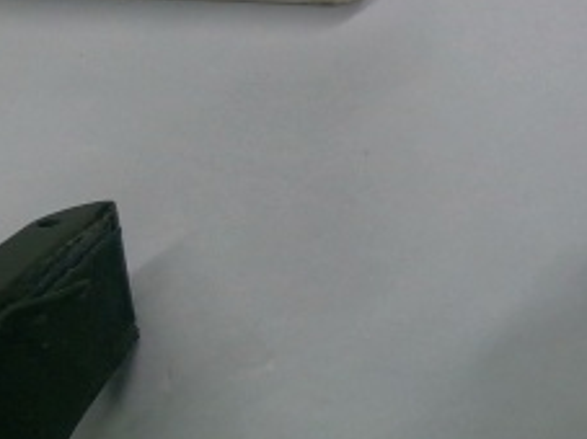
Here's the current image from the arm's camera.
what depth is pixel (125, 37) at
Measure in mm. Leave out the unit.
127
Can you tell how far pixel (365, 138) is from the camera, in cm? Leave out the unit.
11.0
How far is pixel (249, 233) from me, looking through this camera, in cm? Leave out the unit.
10.4
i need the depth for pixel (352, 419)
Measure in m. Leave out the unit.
0.088
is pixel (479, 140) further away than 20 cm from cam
nope
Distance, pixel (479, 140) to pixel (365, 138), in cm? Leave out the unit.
2.3
